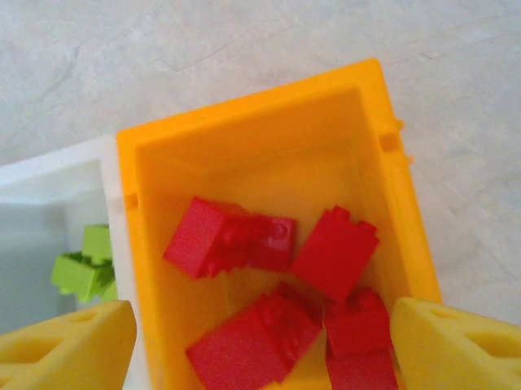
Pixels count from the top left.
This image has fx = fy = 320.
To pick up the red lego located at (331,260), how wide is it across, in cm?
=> 3.1 centimetres
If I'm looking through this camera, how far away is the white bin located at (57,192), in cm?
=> 20.3 centimetres
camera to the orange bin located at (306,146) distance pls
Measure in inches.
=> 7.8 inches
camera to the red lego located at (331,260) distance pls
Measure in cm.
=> 16.2 centimetres
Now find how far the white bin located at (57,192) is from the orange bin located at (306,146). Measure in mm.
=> 161 millimetres
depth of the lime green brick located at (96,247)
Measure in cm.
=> 20.1 centimetres
